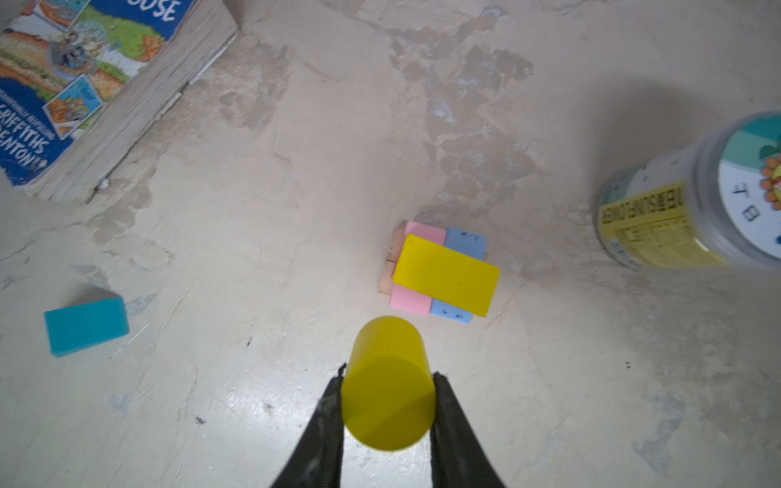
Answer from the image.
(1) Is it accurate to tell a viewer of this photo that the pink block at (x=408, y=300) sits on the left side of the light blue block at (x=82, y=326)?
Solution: No
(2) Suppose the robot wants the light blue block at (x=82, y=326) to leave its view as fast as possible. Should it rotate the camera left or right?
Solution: Right
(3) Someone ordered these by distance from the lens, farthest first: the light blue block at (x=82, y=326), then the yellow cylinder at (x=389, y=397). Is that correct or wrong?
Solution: Correct
